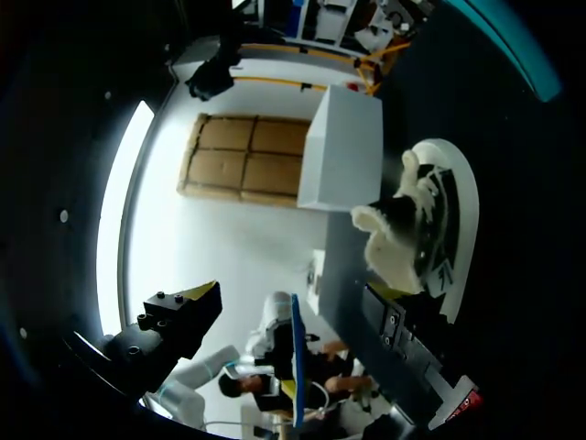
Determine the distance from point (311, 332) to point (147, 155). [m] Number only.
2.47

Determine the distance from point (139, 138) to point (251, 119). [m] Number only.
1.15

Determine the distance from point (223, 198) to point (377, 94). [m] Number only.
1.38

Estimate the camera's range to point (251, 119). [m] Number only.
1.59

What's the camera depth reading for point (223, 198), in m? Number only.
1.53

How far away does point (139, 138) sit from the point where this was shot, in m? Number only.
1.33

